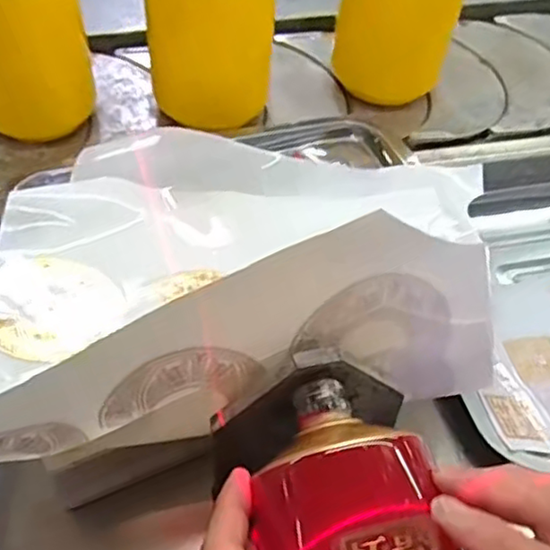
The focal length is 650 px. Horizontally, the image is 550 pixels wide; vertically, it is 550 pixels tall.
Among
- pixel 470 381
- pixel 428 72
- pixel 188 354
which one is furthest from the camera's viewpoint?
pixel 428 72

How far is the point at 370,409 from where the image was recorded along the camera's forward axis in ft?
1.055

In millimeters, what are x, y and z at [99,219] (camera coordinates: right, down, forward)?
(-117, -34, 448)

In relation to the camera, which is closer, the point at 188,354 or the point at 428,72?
the point at 188,354

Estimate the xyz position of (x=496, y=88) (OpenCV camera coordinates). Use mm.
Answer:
(205, -167, 645)

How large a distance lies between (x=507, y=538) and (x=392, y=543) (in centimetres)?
4.1

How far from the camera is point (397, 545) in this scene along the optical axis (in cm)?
22.8

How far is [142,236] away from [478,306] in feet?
0.742

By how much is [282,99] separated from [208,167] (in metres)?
0.147

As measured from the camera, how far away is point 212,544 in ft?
0.785

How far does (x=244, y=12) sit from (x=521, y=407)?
0.352m

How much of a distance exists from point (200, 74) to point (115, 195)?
0.147 metres

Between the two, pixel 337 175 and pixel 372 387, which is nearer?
pixel 372 387

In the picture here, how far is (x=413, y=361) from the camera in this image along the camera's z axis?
1.090 ft

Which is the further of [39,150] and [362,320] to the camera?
[39,150]

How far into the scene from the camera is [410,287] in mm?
308

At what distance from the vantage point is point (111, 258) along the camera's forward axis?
428 millimetres

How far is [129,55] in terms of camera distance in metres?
0.636

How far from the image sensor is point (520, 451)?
38.8 cm

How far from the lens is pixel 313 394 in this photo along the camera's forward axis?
295mm

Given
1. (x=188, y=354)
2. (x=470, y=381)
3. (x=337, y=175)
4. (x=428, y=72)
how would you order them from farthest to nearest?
(x=428, y=72), (x=337, y=175), (x=470, y=381), (x=188, y=354)

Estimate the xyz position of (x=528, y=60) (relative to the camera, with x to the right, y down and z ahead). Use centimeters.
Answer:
(24.3, -19.9, 67.4)

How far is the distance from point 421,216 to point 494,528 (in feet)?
0.953
